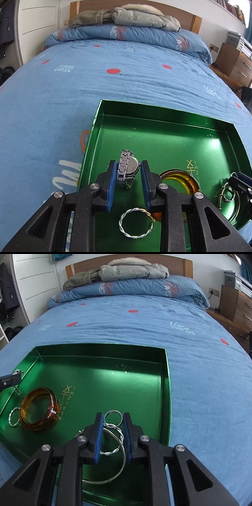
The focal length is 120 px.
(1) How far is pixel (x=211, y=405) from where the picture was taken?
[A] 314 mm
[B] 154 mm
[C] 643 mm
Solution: B
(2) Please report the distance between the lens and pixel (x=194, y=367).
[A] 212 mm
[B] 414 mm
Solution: A
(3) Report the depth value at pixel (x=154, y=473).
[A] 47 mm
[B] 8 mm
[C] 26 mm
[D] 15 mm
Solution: A
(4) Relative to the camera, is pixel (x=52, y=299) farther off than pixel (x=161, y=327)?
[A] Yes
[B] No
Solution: A
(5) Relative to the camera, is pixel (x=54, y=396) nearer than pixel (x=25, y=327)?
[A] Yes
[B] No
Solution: A
